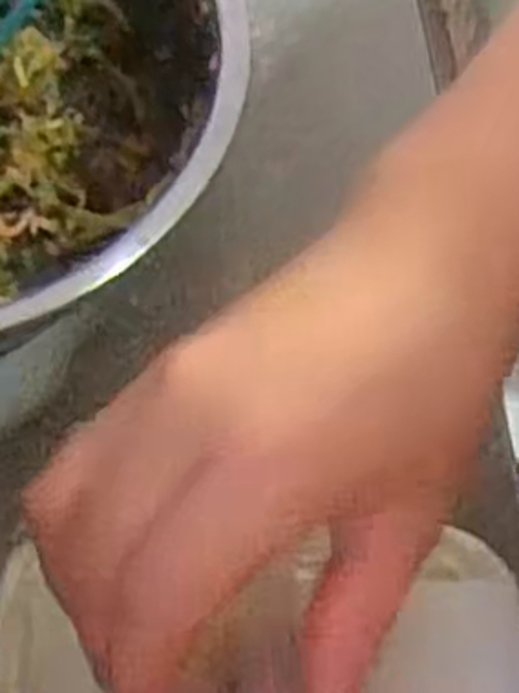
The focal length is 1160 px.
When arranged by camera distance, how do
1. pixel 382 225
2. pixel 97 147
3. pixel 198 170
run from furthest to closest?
pixel 97 147 > pixel 198 170 > pixel 382 225

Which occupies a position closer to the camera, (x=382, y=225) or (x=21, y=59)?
(x=382, y=225)

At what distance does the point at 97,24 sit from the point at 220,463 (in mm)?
250

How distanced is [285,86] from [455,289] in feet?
0.74

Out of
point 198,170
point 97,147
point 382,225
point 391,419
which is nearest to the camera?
point 391,419

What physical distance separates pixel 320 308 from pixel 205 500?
0.05 meters

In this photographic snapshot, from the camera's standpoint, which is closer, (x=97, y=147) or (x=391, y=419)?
(x=391, y=419)

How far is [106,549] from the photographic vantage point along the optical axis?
9.58 inches

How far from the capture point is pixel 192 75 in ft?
1.39

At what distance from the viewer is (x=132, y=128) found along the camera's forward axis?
0.42m

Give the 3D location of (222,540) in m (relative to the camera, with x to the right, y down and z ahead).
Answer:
(-0.008, 0.038, 0.230)

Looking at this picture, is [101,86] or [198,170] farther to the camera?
[101,86]

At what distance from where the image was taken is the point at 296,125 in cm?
44.9

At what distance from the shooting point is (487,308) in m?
0.26

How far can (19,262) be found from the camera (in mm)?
387

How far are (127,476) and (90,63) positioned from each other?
231 mm

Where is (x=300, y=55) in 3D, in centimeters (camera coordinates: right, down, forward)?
(1.6, -11.8, 46.8)

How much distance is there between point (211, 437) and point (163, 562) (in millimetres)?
27

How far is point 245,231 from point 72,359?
0.263 ft

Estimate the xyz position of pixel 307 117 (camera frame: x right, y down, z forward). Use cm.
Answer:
(1.9, -8.9, 45.2)

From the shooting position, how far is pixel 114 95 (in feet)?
1.39

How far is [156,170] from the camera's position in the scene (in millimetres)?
409

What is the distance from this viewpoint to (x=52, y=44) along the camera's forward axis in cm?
42.9
